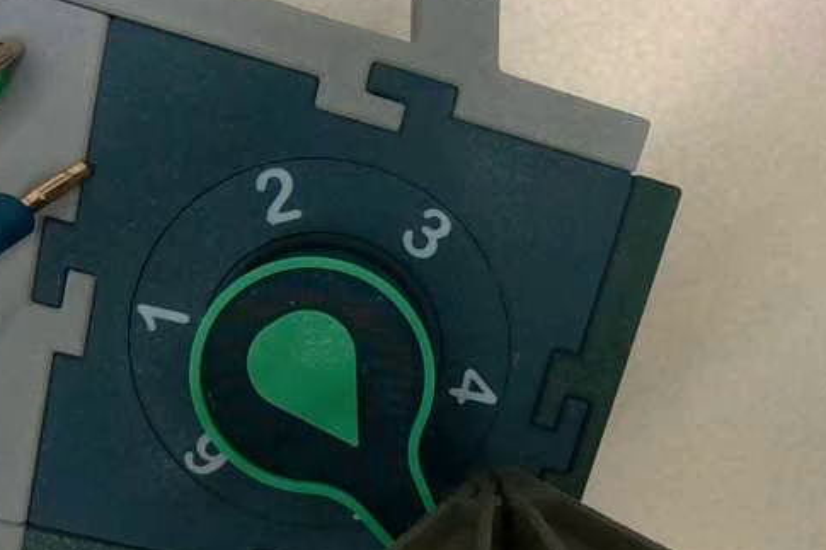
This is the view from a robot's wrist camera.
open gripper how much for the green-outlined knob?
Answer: 0.042m
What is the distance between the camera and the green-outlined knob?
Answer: 0.125m
